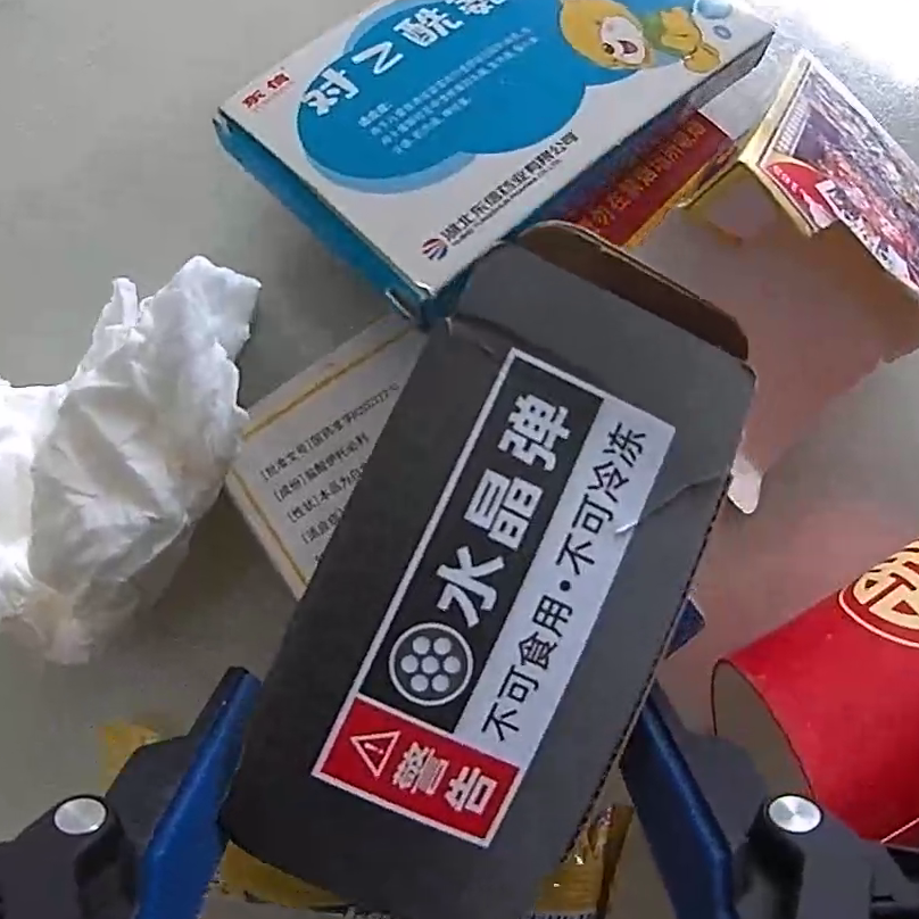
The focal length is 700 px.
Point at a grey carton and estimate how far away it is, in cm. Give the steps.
Position in the image: (502, 555)
Edges: (342, 516), (653, 665)
Size in the image = sqrt((653 - 342)^2 + (665 - 516)^2) = 345 px
Real size ≈ 4.8 cm
Distance = focal length * real size / size in the image = 700 * 4.8 / 345 = 9.7 cm
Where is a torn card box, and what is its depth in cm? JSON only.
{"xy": [854, 214], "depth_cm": 10.6}
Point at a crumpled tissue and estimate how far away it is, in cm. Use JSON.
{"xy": [46, 475], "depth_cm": 10.3}
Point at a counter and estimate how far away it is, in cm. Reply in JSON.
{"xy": [11, 21], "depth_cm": 16.9}
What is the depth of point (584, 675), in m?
0.09
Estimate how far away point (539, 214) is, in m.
0.11
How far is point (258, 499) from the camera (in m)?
0.12
